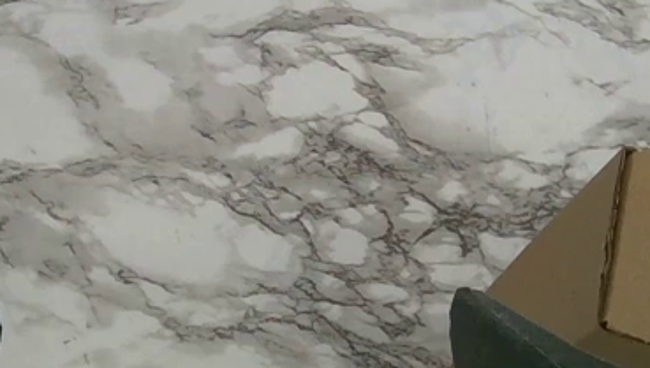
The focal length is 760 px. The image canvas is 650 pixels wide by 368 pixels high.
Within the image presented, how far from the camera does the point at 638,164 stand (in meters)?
0.23

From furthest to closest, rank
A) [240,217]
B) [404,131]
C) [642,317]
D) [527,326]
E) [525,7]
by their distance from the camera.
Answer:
[525,7], [404,131], [240,217], [642,317], [527,326]

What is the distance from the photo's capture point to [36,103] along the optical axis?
43.0 centimetres

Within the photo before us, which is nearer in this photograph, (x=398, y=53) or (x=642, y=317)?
(x=642, y=317)

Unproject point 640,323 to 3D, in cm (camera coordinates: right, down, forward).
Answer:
(8.4, 3.7, 21.0)

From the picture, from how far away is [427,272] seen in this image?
1.344ft

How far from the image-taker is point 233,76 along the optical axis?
451mm

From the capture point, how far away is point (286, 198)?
42.0cm

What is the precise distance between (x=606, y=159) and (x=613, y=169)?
23.3cm

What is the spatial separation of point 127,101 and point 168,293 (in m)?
0.12

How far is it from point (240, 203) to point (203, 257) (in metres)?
0.04

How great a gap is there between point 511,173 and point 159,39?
8.71 inches

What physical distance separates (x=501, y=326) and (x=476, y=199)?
31.3 centimetres

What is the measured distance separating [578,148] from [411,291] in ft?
0.45

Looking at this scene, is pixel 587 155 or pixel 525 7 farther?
pixel 525 7

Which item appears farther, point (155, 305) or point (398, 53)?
point (398, 53)

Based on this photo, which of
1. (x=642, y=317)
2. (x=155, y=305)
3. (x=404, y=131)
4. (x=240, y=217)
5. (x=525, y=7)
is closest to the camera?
(x=642, y=317)

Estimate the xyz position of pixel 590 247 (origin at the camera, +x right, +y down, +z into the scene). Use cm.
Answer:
(7.7, 1.9, 22.9)

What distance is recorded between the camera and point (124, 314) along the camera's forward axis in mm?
381

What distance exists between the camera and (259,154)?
0.43 metres

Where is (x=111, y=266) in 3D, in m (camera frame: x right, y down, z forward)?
(-0.112, 0.044, 0.392)

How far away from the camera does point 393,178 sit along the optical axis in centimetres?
43.2

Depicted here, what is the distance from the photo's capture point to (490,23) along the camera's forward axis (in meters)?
0.49
